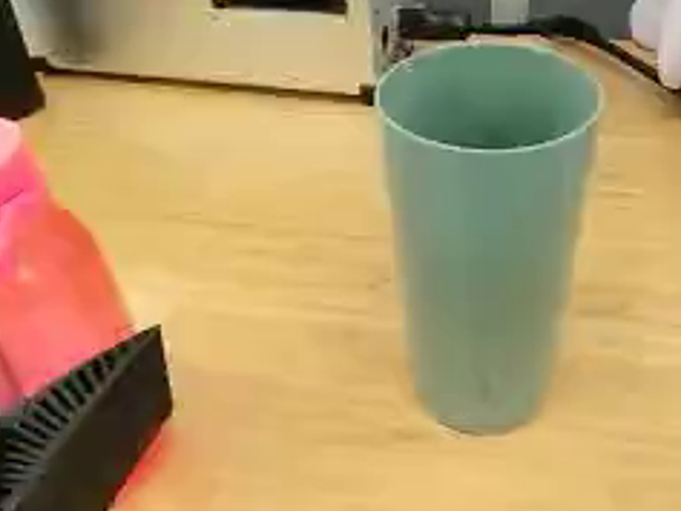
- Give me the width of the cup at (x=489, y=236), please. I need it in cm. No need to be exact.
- 7 centimetres
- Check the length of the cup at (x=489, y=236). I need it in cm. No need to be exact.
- 17 centimetres
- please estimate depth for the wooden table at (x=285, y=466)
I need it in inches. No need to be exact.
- 12 inches
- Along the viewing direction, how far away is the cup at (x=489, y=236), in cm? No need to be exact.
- 24 centimetres
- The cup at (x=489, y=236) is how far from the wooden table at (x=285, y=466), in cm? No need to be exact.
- 15 centimetres
